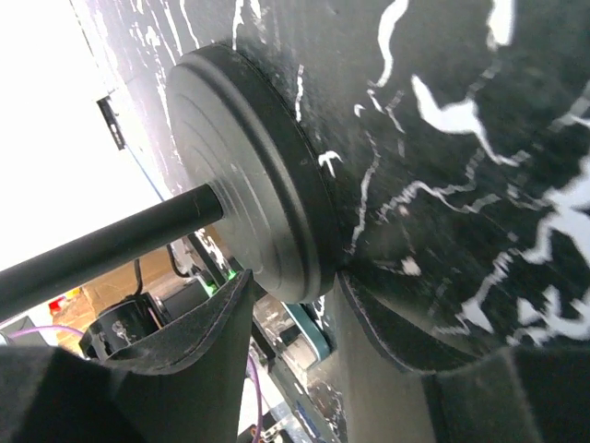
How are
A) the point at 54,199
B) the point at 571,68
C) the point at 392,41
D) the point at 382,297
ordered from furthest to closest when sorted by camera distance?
1. the point at 54,199
2. the point at 382,297
3. the point at 392,41
4. the point at 571,68

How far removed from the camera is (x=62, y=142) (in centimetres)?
55.6

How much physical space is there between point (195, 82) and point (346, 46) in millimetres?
65

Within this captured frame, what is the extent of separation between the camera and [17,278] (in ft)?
0.371

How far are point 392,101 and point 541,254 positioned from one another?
4.1cm

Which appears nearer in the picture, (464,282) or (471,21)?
(471,21)

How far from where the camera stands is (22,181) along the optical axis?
0.562 m

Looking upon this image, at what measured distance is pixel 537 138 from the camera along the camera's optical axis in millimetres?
61

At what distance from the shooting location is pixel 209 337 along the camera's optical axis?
8.4 cm

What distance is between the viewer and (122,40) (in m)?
0.270

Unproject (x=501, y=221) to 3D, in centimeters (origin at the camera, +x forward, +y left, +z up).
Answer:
(7.5, -3.9, 0.0)

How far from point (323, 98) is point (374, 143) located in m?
0.020

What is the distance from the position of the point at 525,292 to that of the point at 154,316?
1.324ft

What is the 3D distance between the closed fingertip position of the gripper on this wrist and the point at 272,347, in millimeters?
262

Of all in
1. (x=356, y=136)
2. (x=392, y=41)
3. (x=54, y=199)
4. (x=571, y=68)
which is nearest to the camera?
(x=571, y=68)

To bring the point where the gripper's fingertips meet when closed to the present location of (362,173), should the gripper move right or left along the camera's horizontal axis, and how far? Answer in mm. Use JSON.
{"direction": "right", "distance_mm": 18}

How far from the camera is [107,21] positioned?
0.925ft

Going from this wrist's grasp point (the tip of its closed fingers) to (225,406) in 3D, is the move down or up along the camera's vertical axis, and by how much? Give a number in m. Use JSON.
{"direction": "down", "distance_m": 0.019}

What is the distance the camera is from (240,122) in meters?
0.120

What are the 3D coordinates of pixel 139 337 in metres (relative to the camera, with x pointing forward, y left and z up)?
(0.387, 0.151, -0.113)

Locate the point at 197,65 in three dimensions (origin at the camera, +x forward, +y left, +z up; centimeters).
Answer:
(13.6, 3.3, 5.3)

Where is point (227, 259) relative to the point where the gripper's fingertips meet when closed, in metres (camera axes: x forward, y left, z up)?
(0.194, 0.058, -0.011)

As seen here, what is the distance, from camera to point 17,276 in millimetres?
113

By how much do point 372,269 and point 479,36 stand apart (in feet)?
0.261

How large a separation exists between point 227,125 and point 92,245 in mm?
56

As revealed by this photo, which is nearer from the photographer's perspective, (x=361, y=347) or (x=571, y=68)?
(x=571, y=68)

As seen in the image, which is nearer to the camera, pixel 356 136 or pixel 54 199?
pixel 356 136
